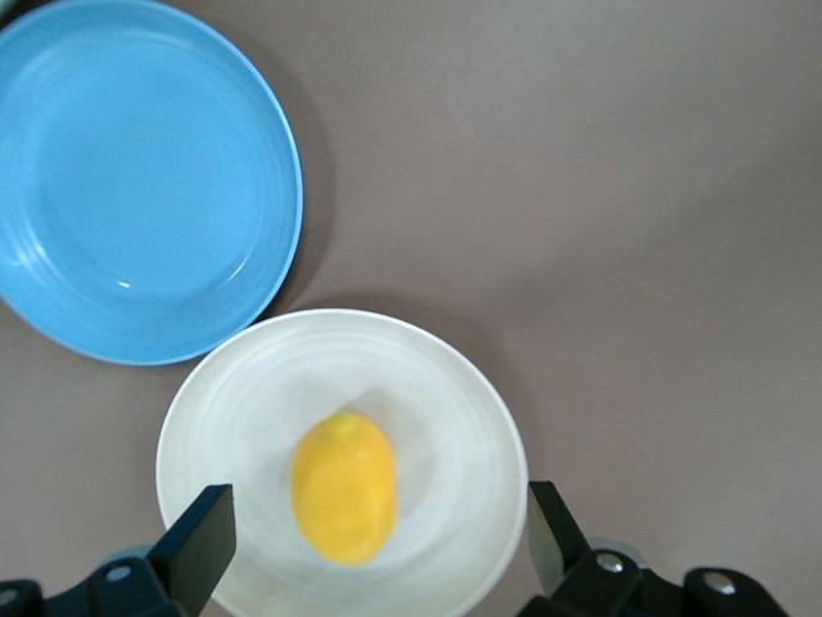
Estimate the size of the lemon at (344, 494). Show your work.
Real size: about 8.0 cm
Edges: (344, 410), (344, 564)
Size in the image = 564 - 410 = 154 px
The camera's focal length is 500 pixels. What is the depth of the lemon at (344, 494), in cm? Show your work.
Distance from the camera = focal length * real size / size in the image = 500 * 8.0 / 154 = 26.0 cm
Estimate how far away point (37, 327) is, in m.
0.283
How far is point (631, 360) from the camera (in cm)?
30.6
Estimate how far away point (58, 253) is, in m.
0.289
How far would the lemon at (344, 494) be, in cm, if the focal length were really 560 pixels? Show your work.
Distance from the camera = focal length * real size / size in the image = 560 * 8.0 / 154 = 29.1 cm
